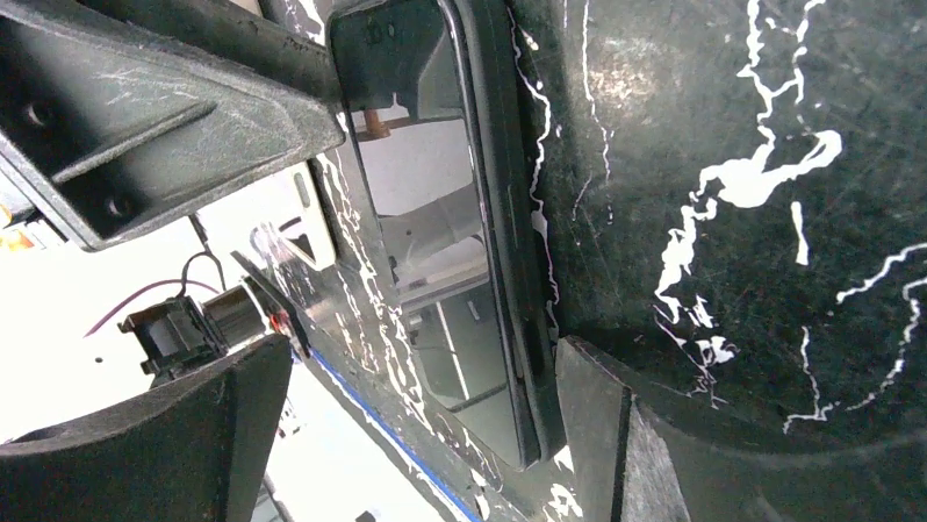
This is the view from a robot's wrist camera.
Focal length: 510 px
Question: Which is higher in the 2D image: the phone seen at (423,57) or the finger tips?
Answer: the phone seen at (423,57)

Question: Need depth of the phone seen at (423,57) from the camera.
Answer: 0.124 meters

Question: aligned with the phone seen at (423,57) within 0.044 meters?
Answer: no

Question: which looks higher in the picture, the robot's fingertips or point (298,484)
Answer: the robot's fingertips

